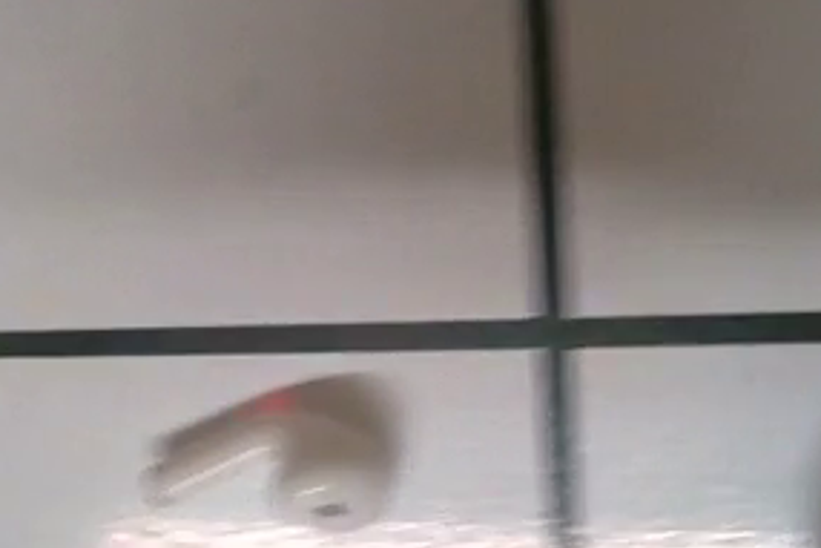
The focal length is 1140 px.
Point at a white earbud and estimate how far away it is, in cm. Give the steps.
Pixel: (282, 446)
Edges: (150, 451), (400, 451)
Apparent size = 400 - 150 = 250 px
True size ≈ 3.5 cm
Distance = focal length * true size / apparent size = 1140 * 3.5 / 250 = 16.0 cm
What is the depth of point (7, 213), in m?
0.154
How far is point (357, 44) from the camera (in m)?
0.137
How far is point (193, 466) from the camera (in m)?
0.157
